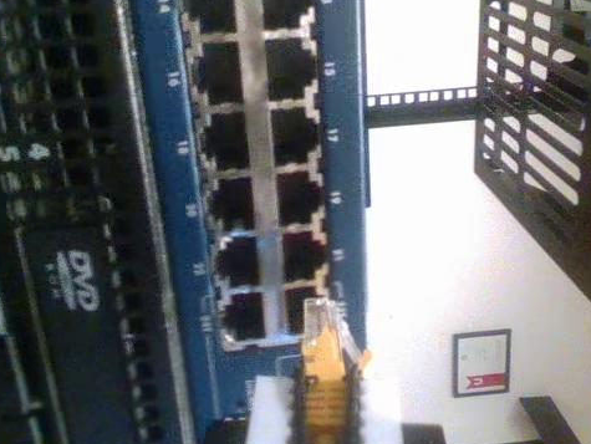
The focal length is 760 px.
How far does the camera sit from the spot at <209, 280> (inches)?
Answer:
6.7 in
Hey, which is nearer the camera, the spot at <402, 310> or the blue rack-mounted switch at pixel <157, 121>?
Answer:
the blue rack-mounted switch at pixel <157, 121>
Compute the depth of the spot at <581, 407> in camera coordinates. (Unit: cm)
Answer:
362.9 cm
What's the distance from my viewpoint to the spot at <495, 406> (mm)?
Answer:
3612 mm
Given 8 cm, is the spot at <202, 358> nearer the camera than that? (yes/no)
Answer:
no
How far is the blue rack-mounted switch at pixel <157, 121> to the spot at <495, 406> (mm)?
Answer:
3709 mm
